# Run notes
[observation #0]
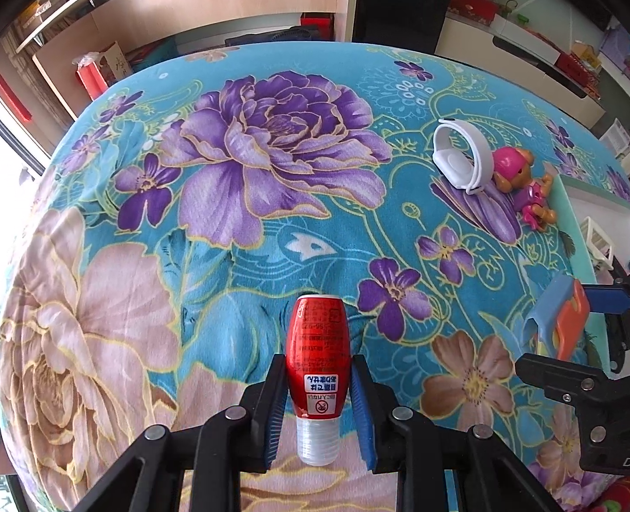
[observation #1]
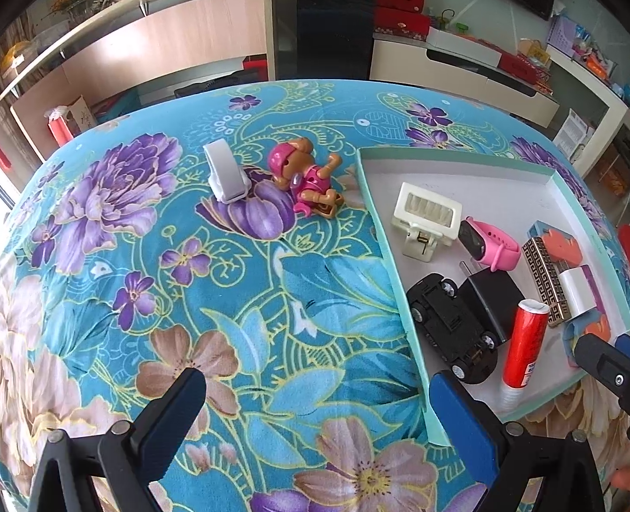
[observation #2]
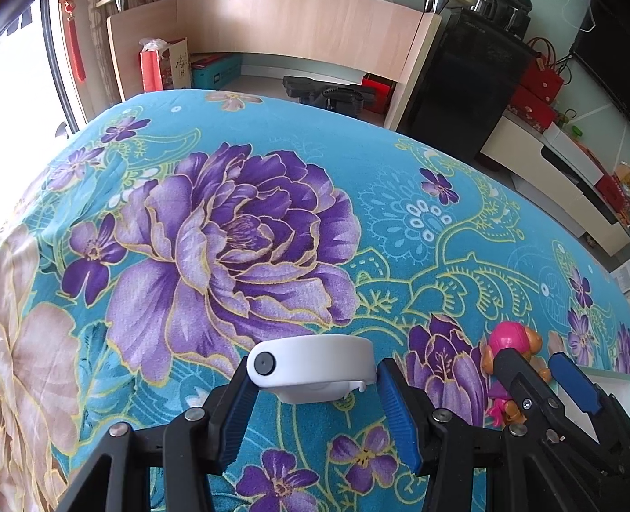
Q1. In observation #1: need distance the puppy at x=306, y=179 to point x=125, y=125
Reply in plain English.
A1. I get 360mm.

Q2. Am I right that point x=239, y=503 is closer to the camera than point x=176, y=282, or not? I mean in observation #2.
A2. yes

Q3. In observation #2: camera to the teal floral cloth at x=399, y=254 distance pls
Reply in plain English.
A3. 196mm.

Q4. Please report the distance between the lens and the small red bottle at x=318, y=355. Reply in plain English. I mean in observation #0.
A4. It's about 105mm away.

